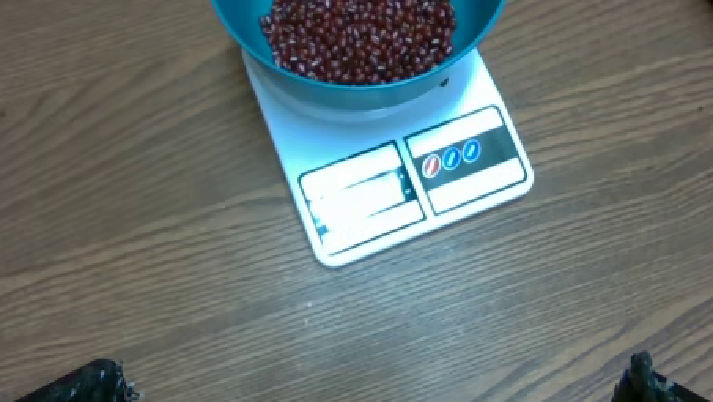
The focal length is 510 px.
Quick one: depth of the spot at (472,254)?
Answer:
33.2 cm
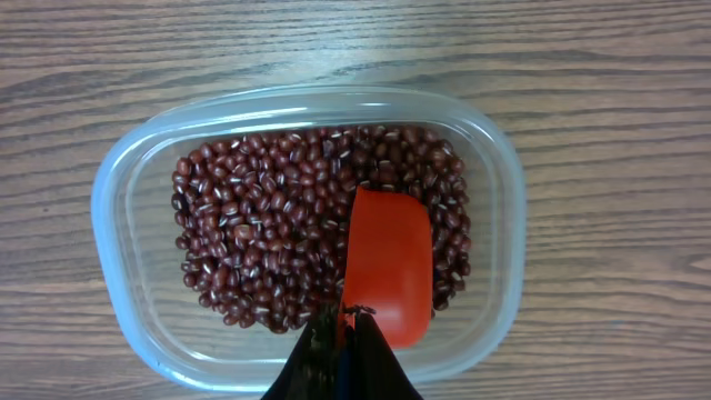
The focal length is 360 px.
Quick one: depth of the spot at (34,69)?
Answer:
18.6 cm
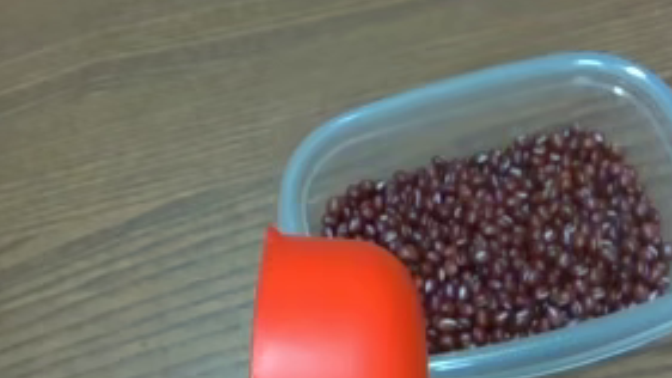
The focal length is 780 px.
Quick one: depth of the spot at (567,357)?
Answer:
27.3 cm
